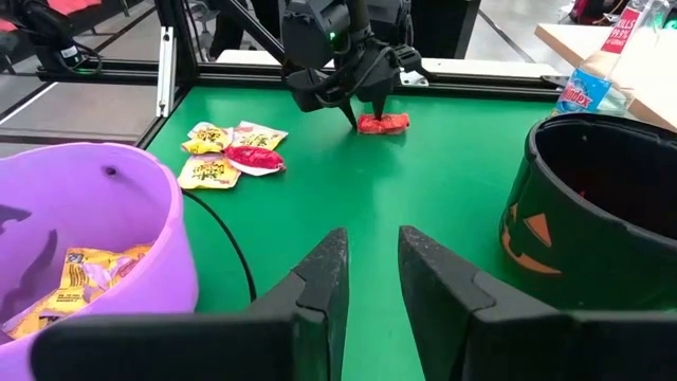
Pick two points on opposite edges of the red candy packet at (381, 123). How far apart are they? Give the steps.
Real span: about 8.1 cm
Edge pixels: (357, 124), (409, 123)
Span in pixels = sqrt((409 - 357)^2 + (124 - 123)^2) = 52 px
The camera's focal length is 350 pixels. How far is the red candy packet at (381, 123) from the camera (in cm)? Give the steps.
Depth = focal length * real span / span in pixels = 350 * 8.1 / 52 = 54.5 cm
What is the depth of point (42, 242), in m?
0.296
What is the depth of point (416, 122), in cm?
57.3
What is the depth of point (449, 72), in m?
0.722
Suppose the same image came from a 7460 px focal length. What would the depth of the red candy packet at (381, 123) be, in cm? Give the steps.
Depth = focal length * real span / span in pixels = 7460 * 8.1 / 52 = 1162.0 cm
